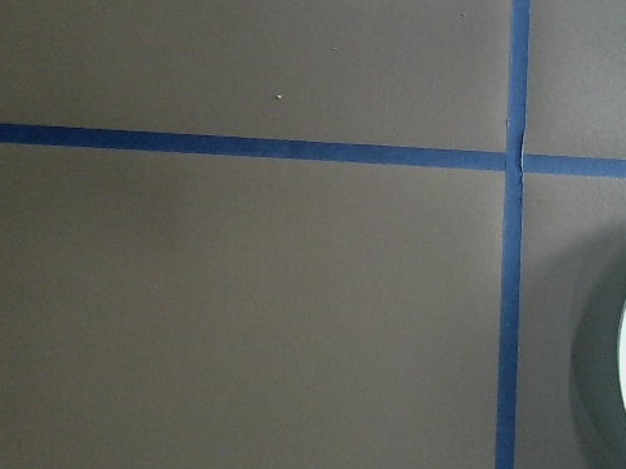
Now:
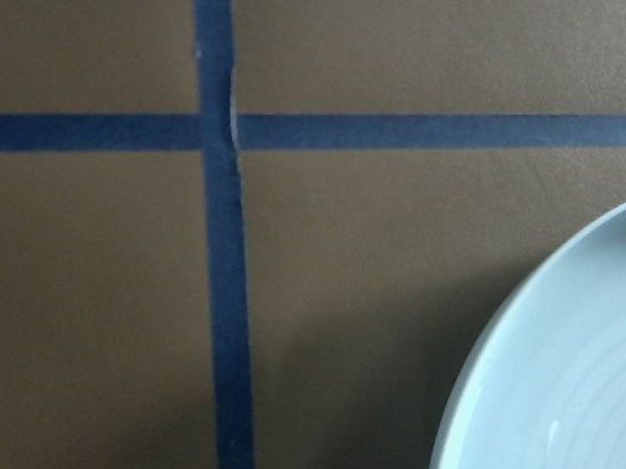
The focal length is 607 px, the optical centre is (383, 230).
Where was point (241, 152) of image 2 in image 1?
[525, 173]
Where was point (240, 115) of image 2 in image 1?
[526, 154]
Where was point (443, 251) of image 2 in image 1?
[624, 232]
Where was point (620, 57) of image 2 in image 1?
out of view
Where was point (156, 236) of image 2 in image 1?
[480, 211]
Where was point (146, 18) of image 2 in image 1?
[484, 105]
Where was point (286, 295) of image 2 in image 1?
[541, 247]
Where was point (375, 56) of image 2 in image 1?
[595, 128]
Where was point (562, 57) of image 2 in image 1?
out of view
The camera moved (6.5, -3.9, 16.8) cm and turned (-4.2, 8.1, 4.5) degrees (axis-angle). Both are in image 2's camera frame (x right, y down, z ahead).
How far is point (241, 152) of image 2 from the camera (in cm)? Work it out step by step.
Same point in image 1: (525, 173)
Lens distortion: small
With the camera's turn undone = (525, 173) rotated by (4.2, -8.1, -4.5) degrees = (431, 122)
Shift in x = 431 - 241 = 190 px
Pixels from centre = 431 - 383 = 48 px
Depth = (focal length · move right - pixels from centre · move ahead) / shift = (607 · 6.5 - 48 · 16.8) / 190 = (3945.5 - 806.4) / 190 = 3139.1 / 190 = 16.5 cm
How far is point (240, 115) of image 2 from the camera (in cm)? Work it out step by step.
Same point in image 1: (526, 154)
Lens distortion: small
With the camera's turn undone = (526, 154) rotated by (4.2, -8.1, -4.5) degrees = (431, 103)
Shift in x = 431 - 240 = 191 px
Pixels from centre = 431 - 383 = 48 px
Depth = (focal length · move right - pixels from centre · move ahead) / shift = (607 · 6.5 - 48 · 16.8) / 191 = (3945.5 - 806.4) / 191 = 3139.1 / 191 = 16.4 cm
